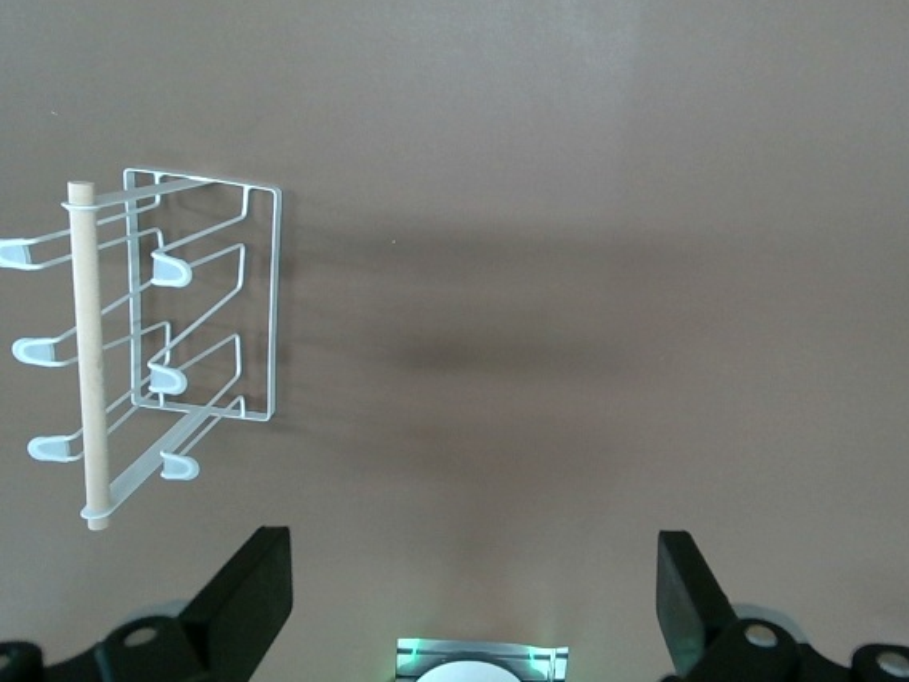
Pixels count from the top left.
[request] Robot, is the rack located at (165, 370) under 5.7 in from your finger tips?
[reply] No
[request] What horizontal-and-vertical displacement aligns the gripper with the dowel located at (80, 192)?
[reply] Left: 10.2 in, up: 4.4 in
